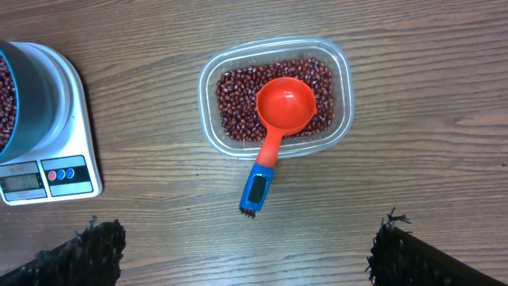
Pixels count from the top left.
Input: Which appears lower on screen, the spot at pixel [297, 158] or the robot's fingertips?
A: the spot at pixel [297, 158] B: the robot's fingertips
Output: B
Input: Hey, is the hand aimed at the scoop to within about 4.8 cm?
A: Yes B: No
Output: A
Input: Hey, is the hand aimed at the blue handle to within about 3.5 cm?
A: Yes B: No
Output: B
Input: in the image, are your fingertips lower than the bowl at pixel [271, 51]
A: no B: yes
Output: B
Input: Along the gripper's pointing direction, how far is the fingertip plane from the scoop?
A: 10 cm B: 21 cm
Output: B
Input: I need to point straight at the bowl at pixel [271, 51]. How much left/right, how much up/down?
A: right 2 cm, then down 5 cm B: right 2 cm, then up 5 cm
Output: B
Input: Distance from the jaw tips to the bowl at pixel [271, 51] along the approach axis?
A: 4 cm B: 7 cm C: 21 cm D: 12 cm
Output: C
